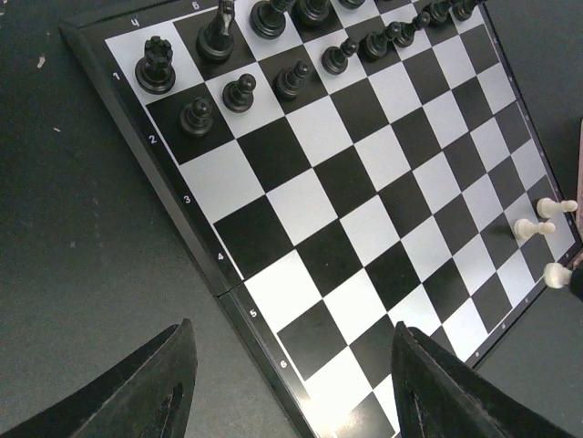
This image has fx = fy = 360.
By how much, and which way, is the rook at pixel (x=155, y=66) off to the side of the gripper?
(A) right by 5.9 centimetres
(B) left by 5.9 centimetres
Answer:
B
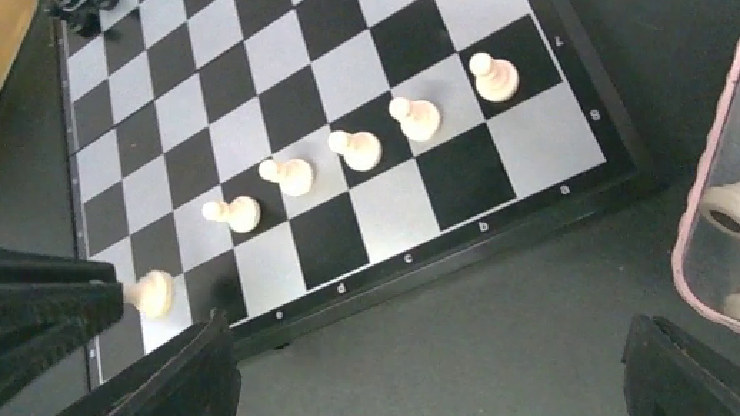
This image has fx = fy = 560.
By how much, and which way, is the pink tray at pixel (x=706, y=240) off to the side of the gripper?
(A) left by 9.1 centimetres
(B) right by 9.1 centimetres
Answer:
B
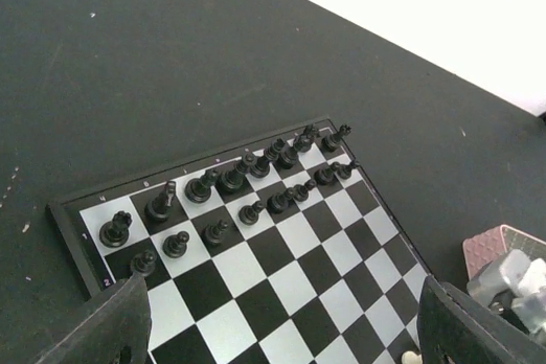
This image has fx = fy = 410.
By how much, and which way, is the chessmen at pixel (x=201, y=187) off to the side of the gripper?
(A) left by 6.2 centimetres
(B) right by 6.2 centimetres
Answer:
A
